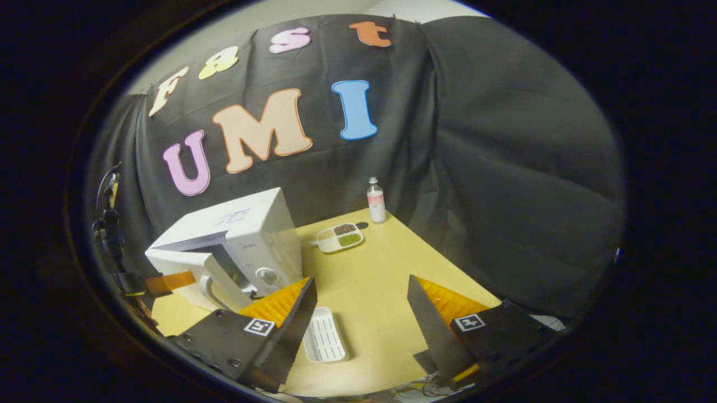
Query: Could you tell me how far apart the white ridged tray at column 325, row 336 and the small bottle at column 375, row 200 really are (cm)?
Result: 51.5 centimeters
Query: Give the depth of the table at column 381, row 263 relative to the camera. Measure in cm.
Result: 47.6 centimeters
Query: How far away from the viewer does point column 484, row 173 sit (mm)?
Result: 601 millimeters
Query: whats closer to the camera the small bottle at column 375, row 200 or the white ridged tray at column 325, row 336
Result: the white ridged tray
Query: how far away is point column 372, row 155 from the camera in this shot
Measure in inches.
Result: 29.1 inches
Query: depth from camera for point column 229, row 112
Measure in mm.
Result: 478 millimeters
